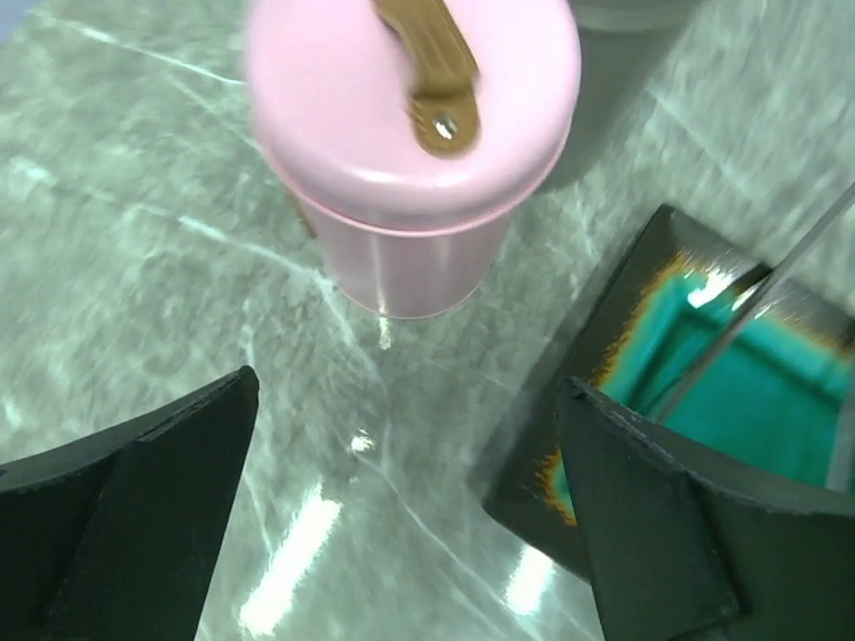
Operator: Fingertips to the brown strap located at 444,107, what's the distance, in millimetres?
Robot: 80 mm
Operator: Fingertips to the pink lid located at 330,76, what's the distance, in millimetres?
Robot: 93 mm
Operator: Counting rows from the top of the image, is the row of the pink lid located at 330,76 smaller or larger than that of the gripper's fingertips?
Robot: smaller
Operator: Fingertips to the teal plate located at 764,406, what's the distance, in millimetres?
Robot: 245 mm
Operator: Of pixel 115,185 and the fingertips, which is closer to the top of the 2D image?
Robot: pixel 115,185
